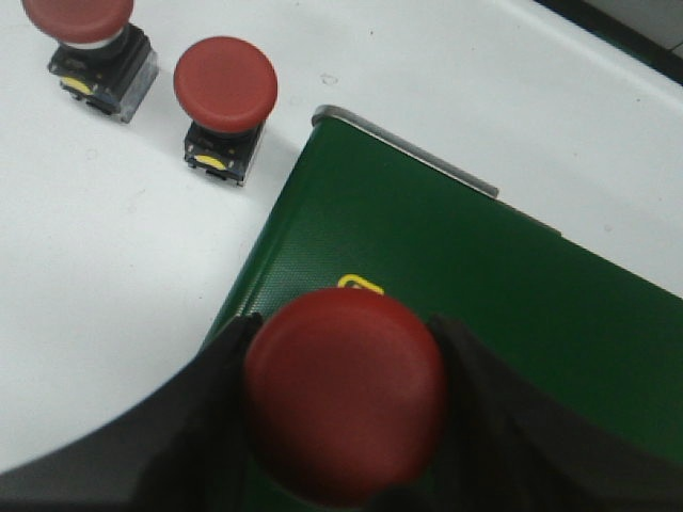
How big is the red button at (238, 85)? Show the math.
Real size ≈ 3.7 cm
Edge pixels: (174, 85), (276, 85)
Size in pixels = 276 − 174 = 102 px
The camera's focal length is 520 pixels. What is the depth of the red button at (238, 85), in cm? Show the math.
Distance = focal length × real size / size in pixels = 520 × 3.7 / 102 = 18.9 cm
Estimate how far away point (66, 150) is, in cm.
25.2
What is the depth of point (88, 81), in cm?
22.2
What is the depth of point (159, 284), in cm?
24.8
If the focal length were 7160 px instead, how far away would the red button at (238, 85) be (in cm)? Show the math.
Distance = focal length × real size / size in pixels = 7160 × 3.7 / 102 = 259.7 cm
